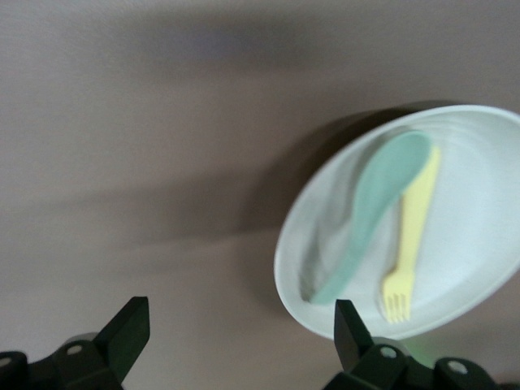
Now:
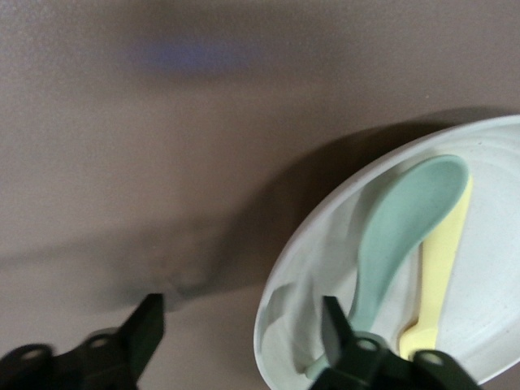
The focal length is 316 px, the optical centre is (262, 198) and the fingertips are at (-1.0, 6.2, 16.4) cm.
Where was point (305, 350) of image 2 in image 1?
[308, 282]
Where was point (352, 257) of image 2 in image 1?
[348, 208]
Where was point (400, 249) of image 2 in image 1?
[384, 201]
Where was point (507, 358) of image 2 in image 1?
[465, 303]
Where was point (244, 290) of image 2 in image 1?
[262, 232]
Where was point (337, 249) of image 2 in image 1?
[337, 201]
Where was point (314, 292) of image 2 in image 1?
[319, 235]
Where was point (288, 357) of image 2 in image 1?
[297, 287]
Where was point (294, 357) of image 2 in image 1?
[301, 287]
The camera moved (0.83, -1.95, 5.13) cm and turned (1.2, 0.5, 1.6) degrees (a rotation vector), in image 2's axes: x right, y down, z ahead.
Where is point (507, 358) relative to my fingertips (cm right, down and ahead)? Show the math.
Same point in image 1: (465, 303)
Lens distortion: small
Without the rotation = (465, 303) rotated by (-1.2, -0.5, -1.6) degrees = (465, 304)
Parallax in y = 304 - 358 = -54 px
Pixels from centre = 304 - 198 = 106 px
Depth = (focal length * move down - pixels from centre * move ahead) / parallax = (316 * (-1.95) - 106 * 5.13) / (-54) = (-616.2 - 543.78) / (-54) = -1159.98 / (-54) = 21.5 cm
Right of the camera: about 16.8 cm
Down from the camera: about 11.0 cm
From the fingertips = (right, down, depth) - fingertips = (16.8, 11.0, 21.5) - (-1.0, 6.2, 16.4) = (17.8, 4.8, 5.1) cm
Is that point where the fingertips would close? no
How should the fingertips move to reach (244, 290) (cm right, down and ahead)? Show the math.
Same point in image 1: (262, 232)
Lens distortion: small
Without the rotation = (262, 232) rotated by (-1.2, -0.5, -1.6) degrees = (260, 239)
Parallax in y = 239 - 290 = -51 px
Pixels from centre = 239 - 198 = 41 px
Depth = (focal length * move down - pixels from centre * move ahead) / parallax = (316 * (-1.95) - 41 * 5.13) / (-51) = (-616.2 - 210.33) / (-51) = -826.53 / (-51) = 16.2 cm
Right of the camera = (x - centre x) * depth / focal length = (244 - 262) * 16.2 / 316 = -0.9 cm
Down from the camera = (y - centre y) * depth / focal length = (290 - 198) * 16.2 / 316 = 4.7 cm
From the fingertips = (right, down, depth) - fingertips = (-0.9, 4.7, 16.2) - (-1.0, 6.2, 16.4) = (0.1, -1.5, -0.2) cm
Is that point where the fingertips would close? maybe
